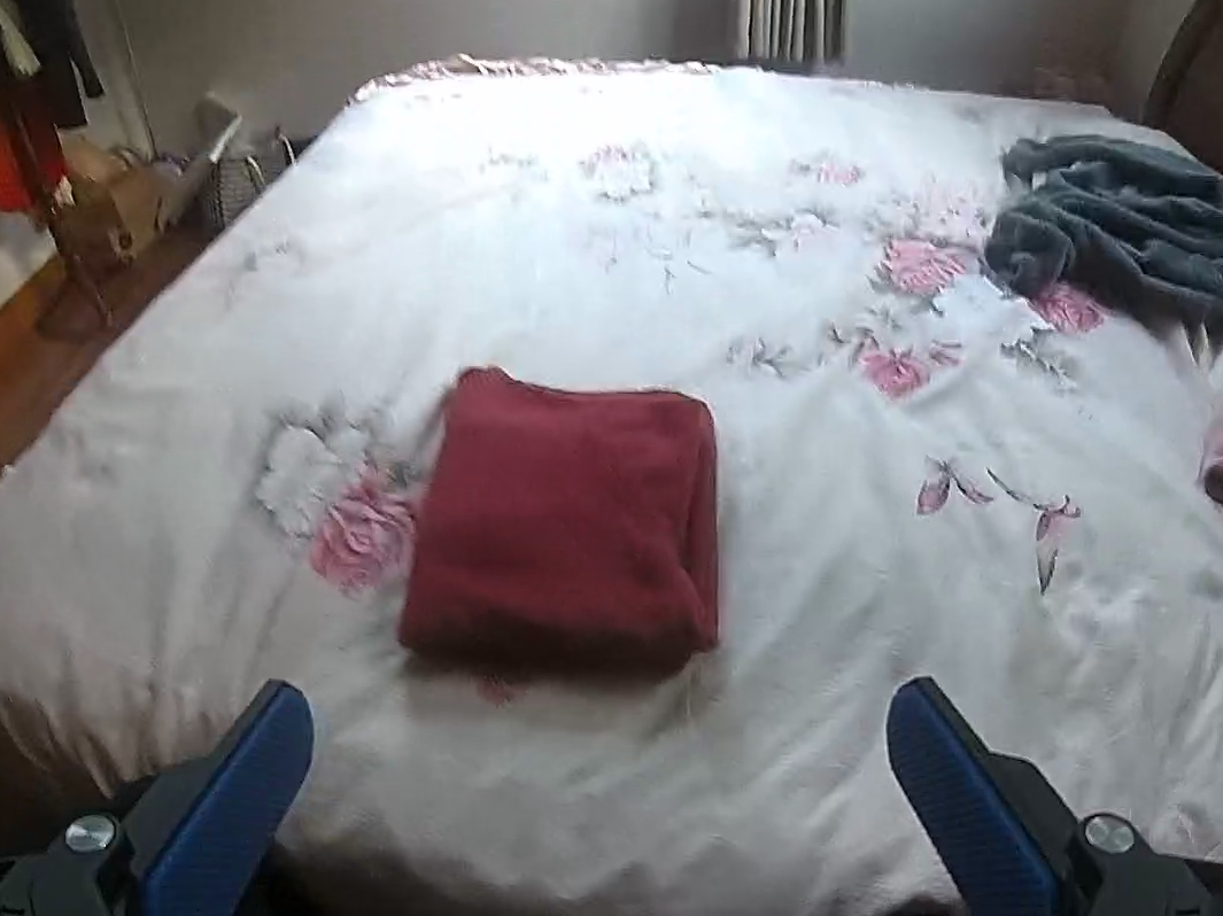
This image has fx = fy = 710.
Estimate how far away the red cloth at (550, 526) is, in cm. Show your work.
True size ≈ 24.6 cm
Edge pixels: (420, 509), (715, 548)
Size in pixels = √((715 - 420)² + (548 - 509)²) = 298 px
Depth = focal length × true size / size in pixels = 710 × 24.6 / 298 = 58.6 cm
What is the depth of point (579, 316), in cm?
85.0
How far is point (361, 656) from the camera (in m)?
0.538
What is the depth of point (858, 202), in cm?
100.4
